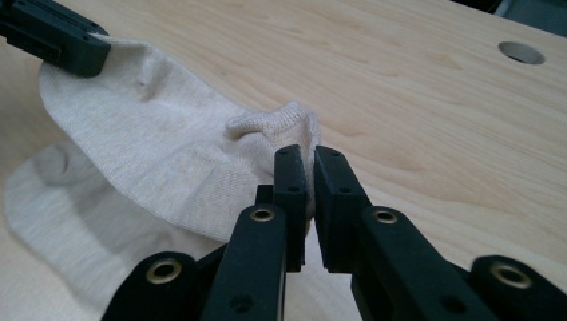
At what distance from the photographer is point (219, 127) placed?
0.503 feet

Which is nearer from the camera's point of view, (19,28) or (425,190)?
(19,28)

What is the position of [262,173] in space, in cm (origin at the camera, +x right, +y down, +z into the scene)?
(-0.8, 0.5, 10.9)

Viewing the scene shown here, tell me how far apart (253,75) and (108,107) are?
141 mm

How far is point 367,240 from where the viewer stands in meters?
0.07

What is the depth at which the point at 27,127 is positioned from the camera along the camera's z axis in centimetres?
21.3

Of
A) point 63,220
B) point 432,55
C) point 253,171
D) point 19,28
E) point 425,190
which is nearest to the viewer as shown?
point 253,171

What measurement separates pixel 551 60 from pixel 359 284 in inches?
16.26

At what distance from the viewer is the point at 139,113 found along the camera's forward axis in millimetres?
161

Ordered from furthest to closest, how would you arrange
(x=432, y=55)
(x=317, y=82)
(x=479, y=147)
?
(x=432, y=55), (x=317, y=82), (x=479, y=147)

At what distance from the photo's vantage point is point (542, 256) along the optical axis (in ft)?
0.57

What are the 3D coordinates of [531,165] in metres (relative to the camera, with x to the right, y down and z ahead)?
(0.192, 0.004, 0.223)

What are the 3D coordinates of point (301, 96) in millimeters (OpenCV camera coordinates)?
(16, -55, 255)

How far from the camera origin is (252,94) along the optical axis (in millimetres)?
252

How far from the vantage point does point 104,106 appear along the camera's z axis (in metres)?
0.16

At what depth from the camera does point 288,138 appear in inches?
4.73

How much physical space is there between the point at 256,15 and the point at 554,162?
0.33 meters

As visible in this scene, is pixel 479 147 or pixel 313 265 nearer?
pixel 313 265

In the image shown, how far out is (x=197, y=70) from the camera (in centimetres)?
27.0

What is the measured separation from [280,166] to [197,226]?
3.7 cm

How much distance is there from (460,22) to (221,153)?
0.40 metres

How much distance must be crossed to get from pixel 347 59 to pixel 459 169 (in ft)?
0.51

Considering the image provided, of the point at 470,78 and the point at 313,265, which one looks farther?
the point at 470,78
